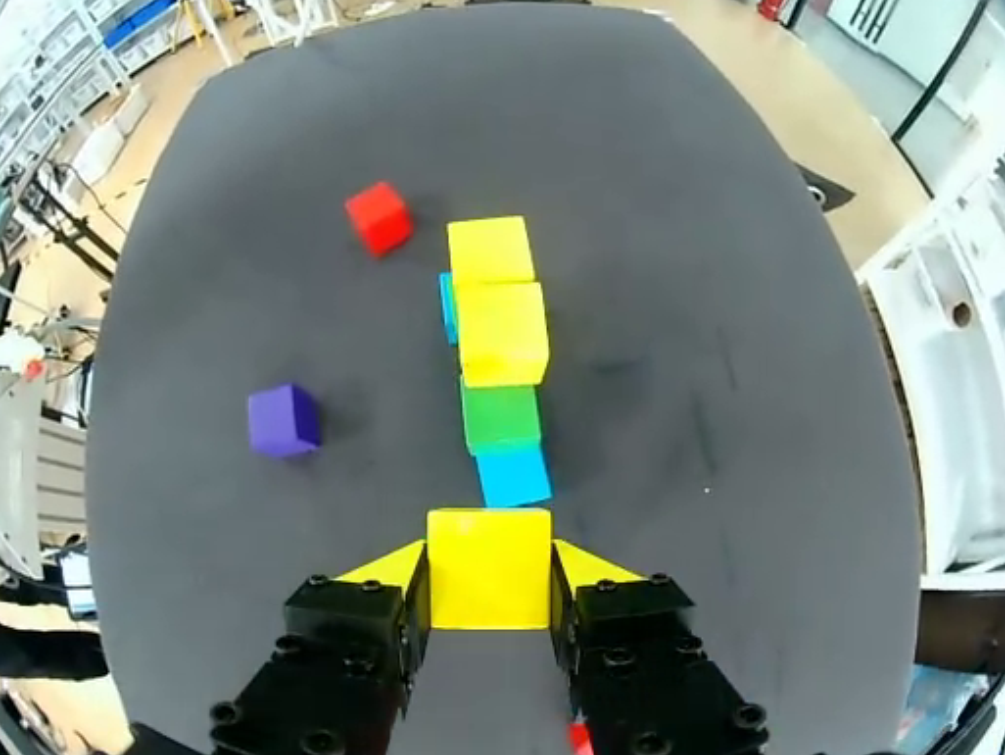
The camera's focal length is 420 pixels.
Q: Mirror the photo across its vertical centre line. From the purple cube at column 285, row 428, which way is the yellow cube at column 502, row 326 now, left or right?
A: left
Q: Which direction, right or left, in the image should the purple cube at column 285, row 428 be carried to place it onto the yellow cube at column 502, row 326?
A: right
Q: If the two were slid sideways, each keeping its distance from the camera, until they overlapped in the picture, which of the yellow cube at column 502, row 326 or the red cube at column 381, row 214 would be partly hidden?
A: the red cube
